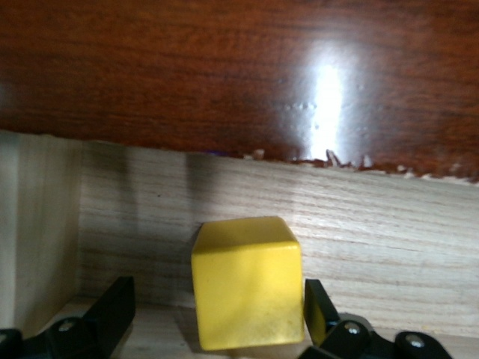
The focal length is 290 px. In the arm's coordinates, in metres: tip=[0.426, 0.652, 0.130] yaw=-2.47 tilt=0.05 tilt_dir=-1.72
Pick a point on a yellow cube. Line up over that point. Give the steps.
Yellow cube: at (245, 259)
Going straight down, the gripper lands at: (222, 285)
Offset right in the picture: about 0.011 m
Offset up in the picture: about 0.027 m
Picture right, in the arm's axes = (cos(yaw), sin(yaw)) = (cos(-2.47), sin(-2.47)) = (-0.783, -0.622)
Picture up, in the arm's axes = (-sin(yaw), cos(yaw)) = (0.622, -0.783)
Move = offset right * picture right + offset up * picture up = 0.011 * (-0.783, -0.622) + 0.027 * (0.622, -0.783) = (0.008, -0.028) m
Goal = tip + move = (0.426, 0.652) + (0.008, -0.028) = (0.434, 0.624) m
Distance to move = sqrt(0.008^2 + (-0.028)^2) = 0.029 m
Lined up already (within 0.02 m)? 0.029 >= 0.02, so no
